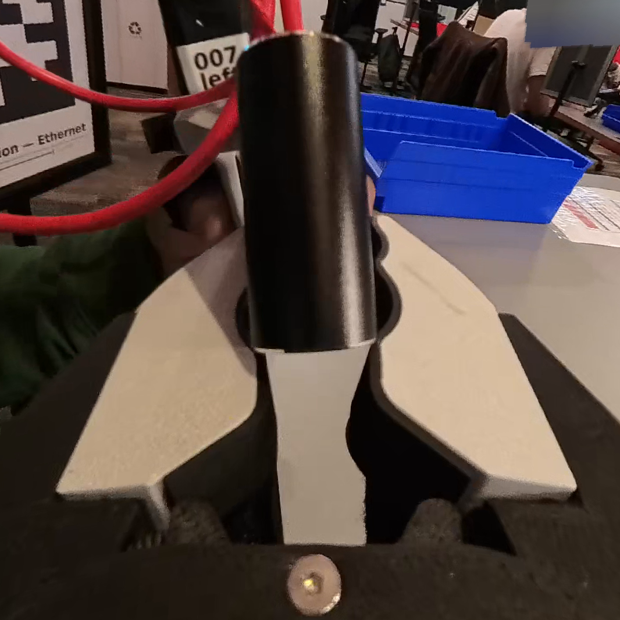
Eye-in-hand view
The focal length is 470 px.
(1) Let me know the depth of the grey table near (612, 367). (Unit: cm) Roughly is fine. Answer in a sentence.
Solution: The grey table near (612, 367) appears at a camera distance of 43 cm.
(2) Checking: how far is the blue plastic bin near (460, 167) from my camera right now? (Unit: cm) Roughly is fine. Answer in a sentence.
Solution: In camera coordinates, the blue plastic bin near (460, 167) has a depth of 56 cm.
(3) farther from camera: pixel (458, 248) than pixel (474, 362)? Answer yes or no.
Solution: yes
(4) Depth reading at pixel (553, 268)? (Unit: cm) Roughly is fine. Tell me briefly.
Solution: The camera's distance to pixel (553, 268) comes out to 56 cm.
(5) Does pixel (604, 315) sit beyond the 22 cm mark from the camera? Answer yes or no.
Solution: yes
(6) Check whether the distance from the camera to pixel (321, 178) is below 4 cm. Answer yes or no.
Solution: no
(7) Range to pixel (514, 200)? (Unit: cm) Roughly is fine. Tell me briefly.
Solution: The picture puts pixel (514, 200) at a depth of 62 cm.
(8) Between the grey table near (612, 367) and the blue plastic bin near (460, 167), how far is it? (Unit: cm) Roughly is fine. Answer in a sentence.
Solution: Measured in 3D, the distance from the blue plastic bin near (460, 167) to the grey table near (612, 367) is 28 cm.
